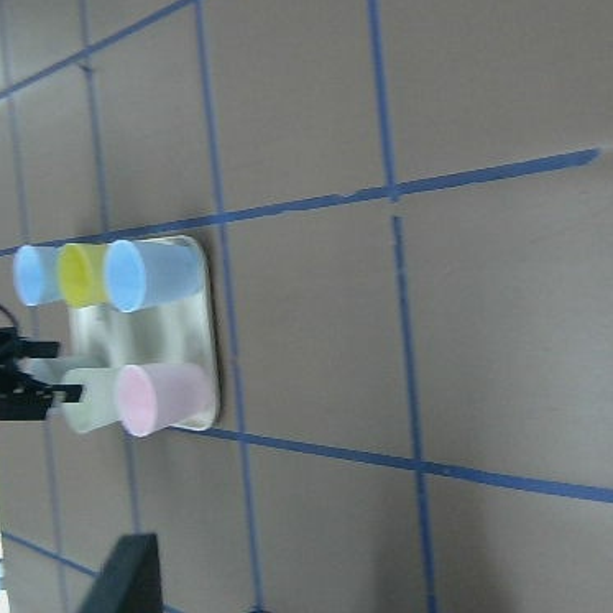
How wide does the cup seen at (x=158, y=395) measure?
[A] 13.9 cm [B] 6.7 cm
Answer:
[B]
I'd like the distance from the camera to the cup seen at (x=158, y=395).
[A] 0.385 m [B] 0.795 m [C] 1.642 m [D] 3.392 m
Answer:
[B]
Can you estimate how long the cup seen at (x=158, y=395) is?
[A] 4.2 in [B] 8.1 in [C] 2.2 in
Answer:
[A]
